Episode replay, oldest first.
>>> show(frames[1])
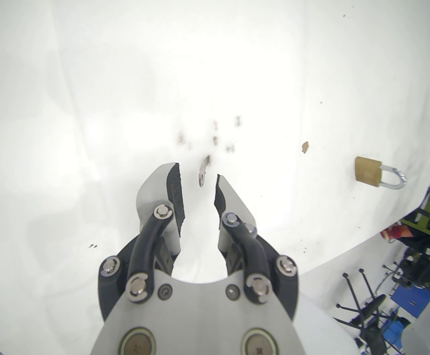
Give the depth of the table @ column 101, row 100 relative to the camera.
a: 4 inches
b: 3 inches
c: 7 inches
a: 4 inches

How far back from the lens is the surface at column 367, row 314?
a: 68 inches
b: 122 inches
a: 68 inches

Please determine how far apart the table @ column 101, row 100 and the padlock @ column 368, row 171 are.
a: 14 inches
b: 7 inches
a: 14 inches

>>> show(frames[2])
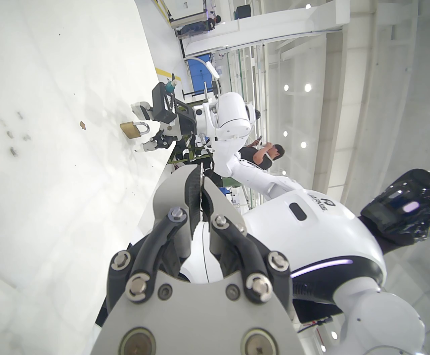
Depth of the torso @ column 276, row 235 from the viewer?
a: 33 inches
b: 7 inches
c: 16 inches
c: 16 inches

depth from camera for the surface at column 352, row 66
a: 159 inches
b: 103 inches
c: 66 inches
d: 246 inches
b: 103 inches

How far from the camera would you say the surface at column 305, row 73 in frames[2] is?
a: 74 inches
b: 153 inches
b: 153 inches

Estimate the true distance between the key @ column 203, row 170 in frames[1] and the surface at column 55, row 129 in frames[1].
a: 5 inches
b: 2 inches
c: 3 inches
a: 5 inches

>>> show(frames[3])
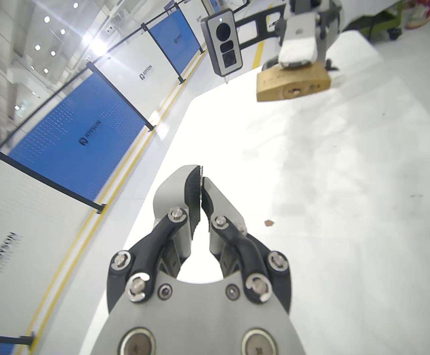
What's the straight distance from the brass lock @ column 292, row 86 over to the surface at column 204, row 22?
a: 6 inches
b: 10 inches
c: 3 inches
a: 6 inches

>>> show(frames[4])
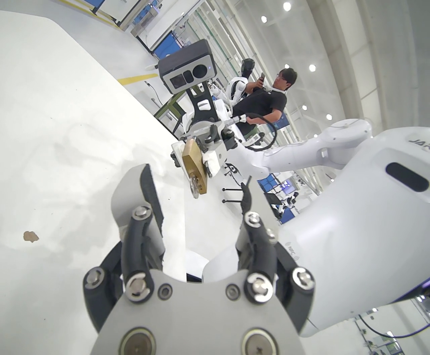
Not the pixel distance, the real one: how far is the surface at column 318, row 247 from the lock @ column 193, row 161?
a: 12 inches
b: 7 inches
a: 12 inches

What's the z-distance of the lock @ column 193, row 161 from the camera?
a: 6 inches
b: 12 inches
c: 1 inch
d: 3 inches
a: 6 inches

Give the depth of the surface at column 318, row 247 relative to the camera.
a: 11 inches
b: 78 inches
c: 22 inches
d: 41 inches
a: 11 inches

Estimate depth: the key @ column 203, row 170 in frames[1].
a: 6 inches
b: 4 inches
a: 6 inches

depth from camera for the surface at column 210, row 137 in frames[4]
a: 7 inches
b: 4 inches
a: 7 inches

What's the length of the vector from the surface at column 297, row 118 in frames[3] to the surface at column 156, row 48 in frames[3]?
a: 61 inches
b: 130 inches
b: 130 inches

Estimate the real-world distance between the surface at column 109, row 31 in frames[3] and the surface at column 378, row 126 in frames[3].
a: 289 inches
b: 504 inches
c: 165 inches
c: 165 inches

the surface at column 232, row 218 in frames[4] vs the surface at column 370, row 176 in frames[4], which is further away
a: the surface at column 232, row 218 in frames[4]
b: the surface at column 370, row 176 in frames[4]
a: the surface at column 232, row 218 in frames[4]

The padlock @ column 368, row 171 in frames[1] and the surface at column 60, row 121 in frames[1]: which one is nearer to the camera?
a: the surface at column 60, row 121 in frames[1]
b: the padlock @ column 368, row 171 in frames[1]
a: the surface at column 60, row 121 in frames[1]

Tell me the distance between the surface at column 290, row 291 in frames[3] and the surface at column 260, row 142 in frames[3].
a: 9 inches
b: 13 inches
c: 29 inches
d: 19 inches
b: 13 inches

